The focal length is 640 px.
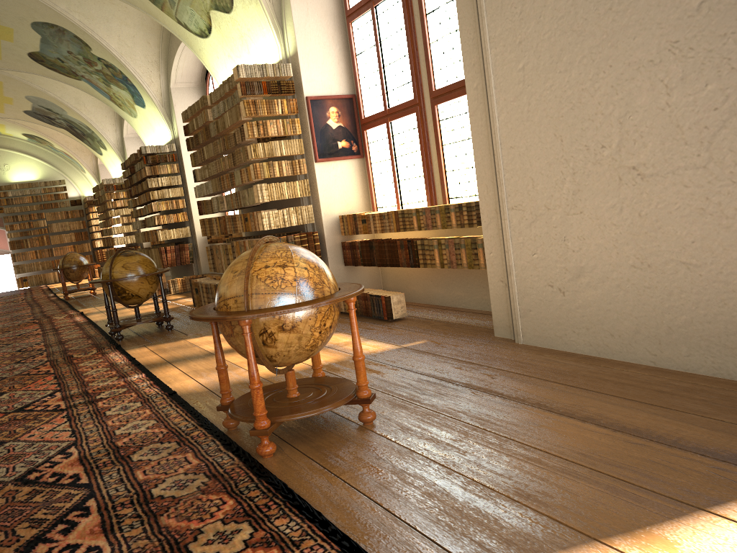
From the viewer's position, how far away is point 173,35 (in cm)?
1528

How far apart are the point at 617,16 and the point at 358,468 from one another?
3753 mm

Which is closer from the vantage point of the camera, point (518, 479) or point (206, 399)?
point (518, 479)

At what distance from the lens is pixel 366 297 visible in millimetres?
8858

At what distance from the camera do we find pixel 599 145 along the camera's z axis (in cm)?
509

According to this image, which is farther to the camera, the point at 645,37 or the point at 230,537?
the point at 645,37

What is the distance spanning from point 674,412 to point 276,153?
7.04m

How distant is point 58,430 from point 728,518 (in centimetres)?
502

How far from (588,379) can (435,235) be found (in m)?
4.40

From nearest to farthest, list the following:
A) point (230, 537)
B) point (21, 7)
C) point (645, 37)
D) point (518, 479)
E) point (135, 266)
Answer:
1. point (230, 537)
2. point (518, 479)
3. point (645, 37)
4. point (135, 266)
5. point (21, 7)

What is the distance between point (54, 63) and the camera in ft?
58.7

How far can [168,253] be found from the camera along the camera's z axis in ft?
54.3

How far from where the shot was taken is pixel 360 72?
9.89 m

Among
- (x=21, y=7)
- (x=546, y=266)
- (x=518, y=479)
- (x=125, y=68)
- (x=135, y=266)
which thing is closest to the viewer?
(x=518, y=479)

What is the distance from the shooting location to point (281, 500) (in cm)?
351

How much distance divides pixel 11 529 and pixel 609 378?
414 centimetres

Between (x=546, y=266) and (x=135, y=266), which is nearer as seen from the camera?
(x=546, y=266)

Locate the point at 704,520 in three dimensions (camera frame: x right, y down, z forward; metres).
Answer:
(1.47, 1.01, 2.79)

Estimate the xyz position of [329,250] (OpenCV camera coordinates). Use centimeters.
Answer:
(-61, -62, 1007)

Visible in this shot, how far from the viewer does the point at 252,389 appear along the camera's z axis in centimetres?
418

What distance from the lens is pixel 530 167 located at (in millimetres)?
5794

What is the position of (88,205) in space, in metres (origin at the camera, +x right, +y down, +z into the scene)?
(-13.13, -3.92, 29.88)

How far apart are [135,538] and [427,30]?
7077mm
